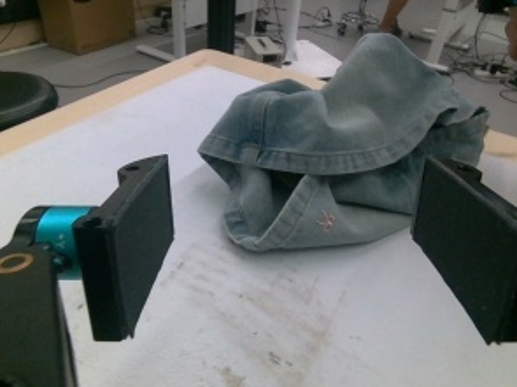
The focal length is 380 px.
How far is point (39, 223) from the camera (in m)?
0.080
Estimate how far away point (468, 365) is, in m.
0.254
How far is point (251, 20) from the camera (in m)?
2.668
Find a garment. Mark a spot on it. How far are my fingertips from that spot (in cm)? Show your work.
Where the fingertips would meet: pixel (292, 201), depth ~ 11.4 cm
Garment: pixel (344, 142), depth ~ 32.3 cm
Forward = object depth - fingertip depth = 32.3 - 11.4 = 20.9 cm
Right of the fingertips ~ 6.2 cm
Down from the fingertips ~ -3.6 cm
Distance = sqrt(forward**2 + right**2 + down**2) = sqrt(20.9**2 + 6.2**2 + (-3.6)**2) = 22.1 cm
